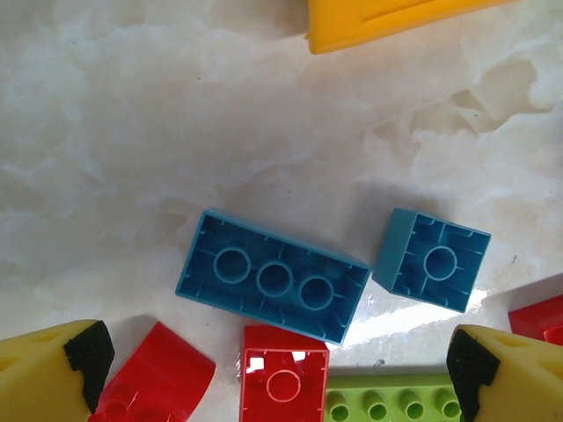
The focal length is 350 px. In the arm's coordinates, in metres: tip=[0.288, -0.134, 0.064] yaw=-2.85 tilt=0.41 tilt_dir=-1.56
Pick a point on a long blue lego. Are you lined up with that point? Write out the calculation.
Long blue lego: pixel (274, 277)
Spot straight below the gripper: (267, 301)
Error right in the picture ~ 0.004 m
Error up in the picture ~ 0.008 m
Picture right, in the arm's axes = (cos(yaw), sin(yaw)) = (cos(-2.85), sin(-2.85)) = (-0.958, -0.287)
Picture up, in the arm's axes = (-sin(yaw), cos(yaw)) = (0.287, -0.958)
Move = error right * picture right + error up * picture up = 0.004 * (-0.958, -0.287) + 0.008 * (0.287, -0.958) = (-0.002, -0.009) m
Target = tip + move = (0.288, -0.134) + (-0.002, -0.009) = (0.286, -0.143) m
Length of the move = sqrt((-0.002)**2 + (-0.009)**2) = 0.009 m
Lined up (within 0.02 m)? 0.009 < 0.02, so yes
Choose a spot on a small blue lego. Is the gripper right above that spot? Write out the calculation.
Small blue lego: pixel (433, 258)
Spot straight below the gripper: (267, 301)
Error right in the picture ~ 0.067 m
Error up in the picture ~ 0.014 m
Picture right, in the arm's axes = (cos(yaw), sin(yaw)) = (cos(-2.85), sin(-2.85)) = (-0.958, -0.287)
Picture up, in the arm's axes = (-sin(yaw), cos(yaw)) = (0.287, -0.958)
Move = error right * picture right + error up * picture up = 0.067 * (-0.958, -0.287) + 0.014 * (0.287, -0.958) = (-0.060, -0.033) m
Target = tip + move = (0.288, -0.134) + (-0.060, -0.033) = (0.228, -0.167) m
Length of the move = sqrt((-0.060)**2 + (-0.033)**2) = 0.068 m
Lined up (within 0.02 m)? 0.068 >= 0.02, so no
